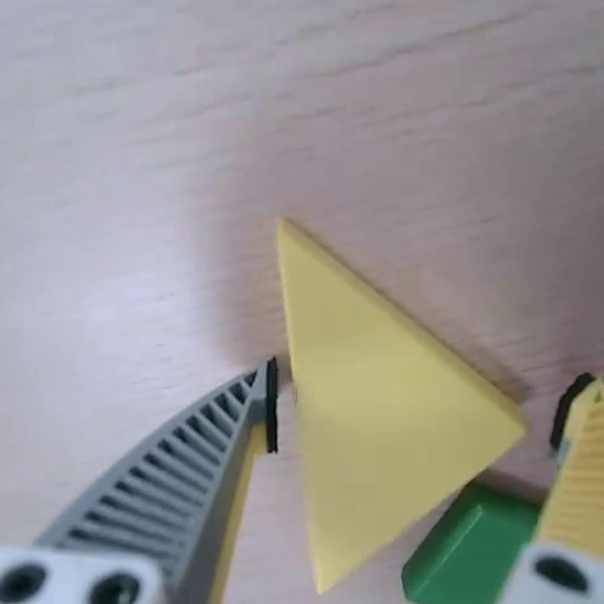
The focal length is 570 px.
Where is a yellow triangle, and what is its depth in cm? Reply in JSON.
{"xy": [400, 422], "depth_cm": 12.0}
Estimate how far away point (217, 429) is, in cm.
10.4
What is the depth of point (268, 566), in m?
0.156
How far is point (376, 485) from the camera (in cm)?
12.8
